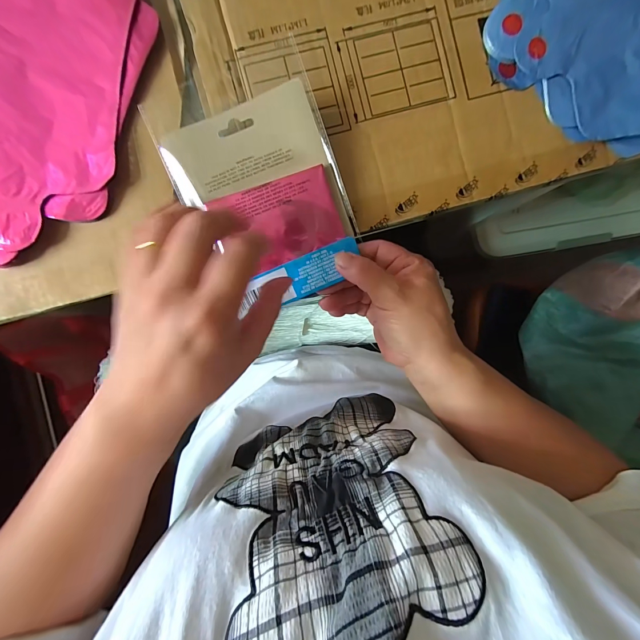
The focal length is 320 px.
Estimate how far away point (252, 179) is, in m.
0.240
